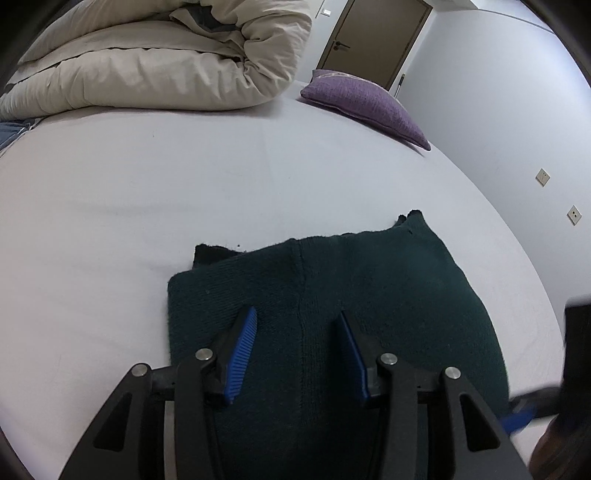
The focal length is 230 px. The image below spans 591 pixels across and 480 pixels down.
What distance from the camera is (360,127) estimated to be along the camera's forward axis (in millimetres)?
532

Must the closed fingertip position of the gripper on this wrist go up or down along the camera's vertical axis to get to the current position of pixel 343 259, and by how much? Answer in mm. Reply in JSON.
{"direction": "up", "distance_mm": 31}

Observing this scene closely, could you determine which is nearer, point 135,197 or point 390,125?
point 135,197

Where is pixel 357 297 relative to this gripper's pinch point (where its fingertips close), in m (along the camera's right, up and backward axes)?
(0.043, 0.006, -0.017)

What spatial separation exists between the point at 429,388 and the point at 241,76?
411 mm

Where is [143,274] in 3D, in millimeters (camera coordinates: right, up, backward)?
(-97, -13, -121)

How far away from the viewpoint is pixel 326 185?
0.835 ft

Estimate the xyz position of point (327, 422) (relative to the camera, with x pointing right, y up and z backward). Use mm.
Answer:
(17, -89, -95)

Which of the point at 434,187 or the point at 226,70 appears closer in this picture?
the point at 226,70

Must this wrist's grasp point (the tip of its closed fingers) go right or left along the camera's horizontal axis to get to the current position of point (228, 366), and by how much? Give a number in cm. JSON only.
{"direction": "left", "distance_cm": 2.4}

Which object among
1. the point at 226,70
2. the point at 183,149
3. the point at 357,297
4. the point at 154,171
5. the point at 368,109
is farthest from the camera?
the point at 368,109

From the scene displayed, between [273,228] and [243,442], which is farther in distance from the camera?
[273,228]

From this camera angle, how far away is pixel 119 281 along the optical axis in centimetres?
11.1

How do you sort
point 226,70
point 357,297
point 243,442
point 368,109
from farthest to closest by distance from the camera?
point 368,109 → point 226,70 → point 357,297 → point 243,442

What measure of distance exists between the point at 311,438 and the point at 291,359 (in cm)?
4.7

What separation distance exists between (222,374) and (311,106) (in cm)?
64.3

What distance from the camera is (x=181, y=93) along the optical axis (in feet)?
0.851

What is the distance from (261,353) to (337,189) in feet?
0.677

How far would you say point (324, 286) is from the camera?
0.145 meters

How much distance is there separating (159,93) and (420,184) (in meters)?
0.516

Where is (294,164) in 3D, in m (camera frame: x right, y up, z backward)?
(-0.001, 0.113, -0.264)

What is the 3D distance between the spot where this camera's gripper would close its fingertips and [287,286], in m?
0.017

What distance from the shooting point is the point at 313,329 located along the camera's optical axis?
0.411 ft

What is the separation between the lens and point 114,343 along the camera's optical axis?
0.292 feet

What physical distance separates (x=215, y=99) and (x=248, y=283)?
323 mm

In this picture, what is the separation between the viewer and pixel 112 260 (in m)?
0.117

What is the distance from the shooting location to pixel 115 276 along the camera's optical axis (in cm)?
11.2
